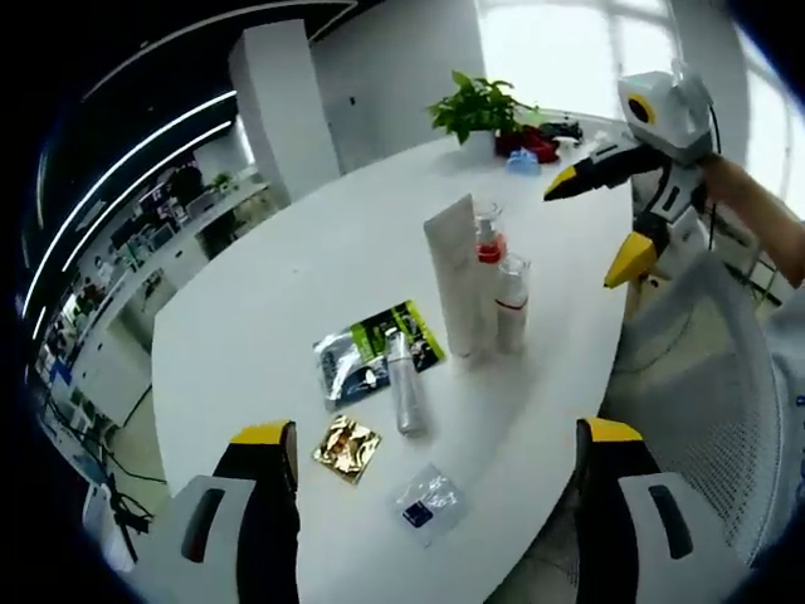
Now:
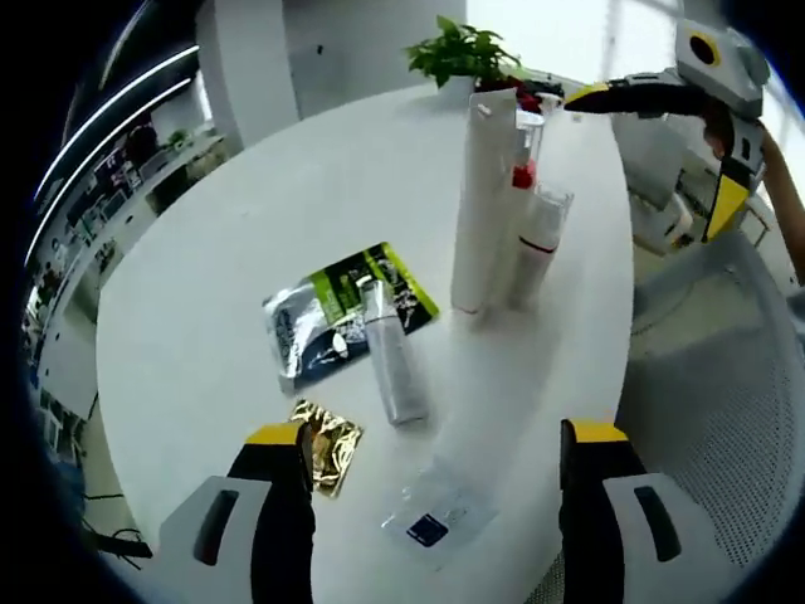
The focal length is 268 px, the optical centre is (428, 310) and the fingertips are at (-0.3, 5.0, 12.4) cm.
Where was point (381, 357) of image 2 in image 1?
[396, 387]
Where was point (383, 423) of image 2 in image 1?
[395, 433]
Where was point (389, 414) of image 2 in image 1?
[398, 426]
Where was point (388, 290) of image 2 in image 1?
[408, 339]
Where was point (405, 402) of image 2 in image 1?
[410, 418]
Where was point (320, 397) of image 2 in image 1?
[353, 413]
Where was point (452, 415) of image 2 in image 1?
[446, 430]
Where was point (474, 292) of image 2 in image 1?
[464, 341]
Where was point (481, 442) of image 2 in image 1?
[466, 451]
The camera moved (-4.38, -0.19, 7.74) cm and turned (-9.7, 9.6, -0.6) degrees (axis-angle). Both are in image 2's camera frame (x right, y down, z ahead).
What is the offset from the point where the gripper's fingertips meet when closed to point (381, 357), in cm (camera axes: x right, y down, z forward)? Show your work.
Same point in image 1: (396, 387)
Lens distortion: small
With the camera's turn undone = (396, 387) rotated by (9.7, -9.6, 0.6) degrees = (350, 341)
Shift in x = 350 − 381 = -31 px
Pixels from centre = 350 − 428 = -78 px
Depth = (focal length × move right − pixels from centre × move ahead) / shift = (268 × (-4.38) − (-78) × 7.74) / (-31) = (-1173.84 − (-603.72)) / (-31) = -570.12 / (-31) = 18.4 cm
Right of the camera = (x − centre x) × depth / focal length = (381 − 428) × 18.4 / 268 = -3.2 cm
Down from the camera = (y − centre y) × depth / focal length = (357 − 310) × 18.4 / 268 = 3.2 cm
Offset = (right, down, depth) − fingertips = (-3.2, 3.2, 18.4) − (-0.3, 5.0, 12.4) = (-2.9, -1.8, 6.0) cm
Is that point where the fingertips would close? no
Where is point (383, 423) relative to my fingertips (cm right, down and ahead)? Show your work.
Same point in image 1: (395, 433)
Lens distortion: too large to triangulate
Depth by eye ≈ 18.9 cm
Right of the camera ≈ -3.5 cm
Down from the camera ≈ 8.6 cm
Offset = (right, down, depth) − fingertips = (-3.5, 8.6, 18.9) − (-0.3, 5.0, 12.4) = (-3.2, 3.6, 6.5) cm
Is that point where the fingertips would close? no
